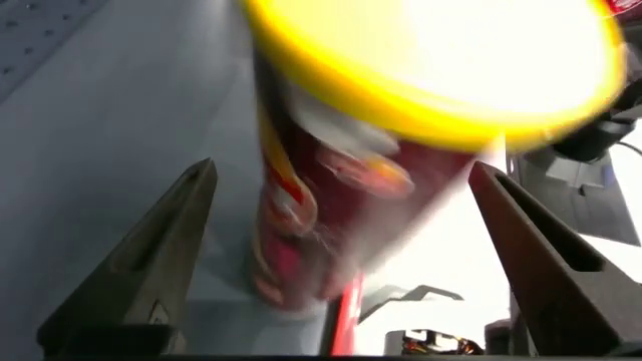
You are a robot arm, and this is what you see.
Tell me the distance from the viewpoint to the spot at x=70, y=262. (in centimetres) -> 21.8 cm.
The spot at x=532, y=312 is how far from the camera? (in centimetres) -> 9.1 cm.
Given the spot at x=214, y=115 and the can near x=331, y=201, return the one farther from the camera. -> The spot at x=214, y=115.
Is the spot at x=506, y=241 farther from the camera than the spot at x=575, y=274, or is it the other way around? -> The spot at x=506, y=241.
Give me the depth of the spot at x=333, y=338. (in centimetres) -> 22.3 cm.
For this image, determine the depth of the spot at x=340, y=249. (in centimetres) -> 13.0 cm.
